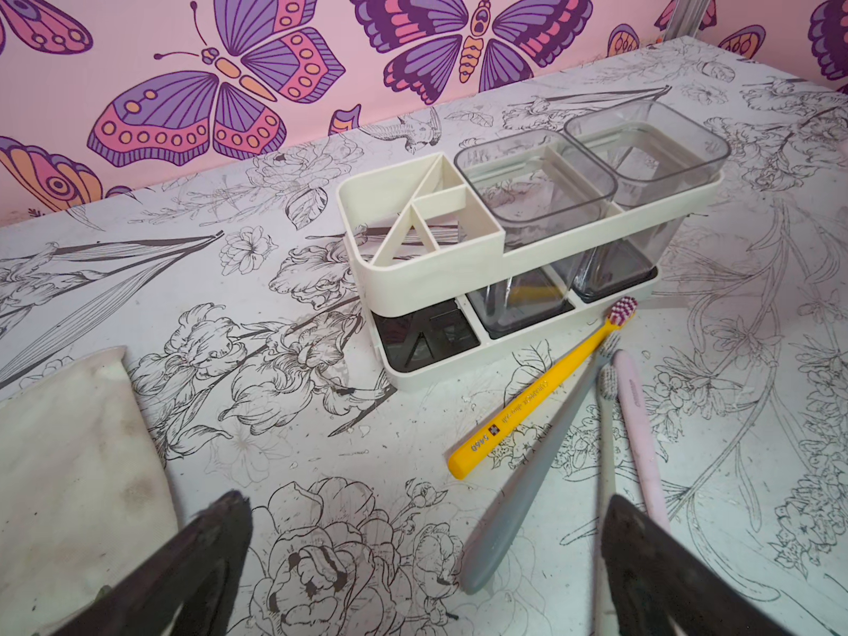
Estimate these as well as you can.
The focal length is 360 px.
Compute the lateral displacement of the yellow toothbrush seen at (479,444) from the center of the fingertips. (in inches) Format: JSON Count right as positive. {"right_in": 1.3}
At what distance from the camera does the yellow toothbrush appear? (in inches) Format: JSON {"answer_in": 8.6}
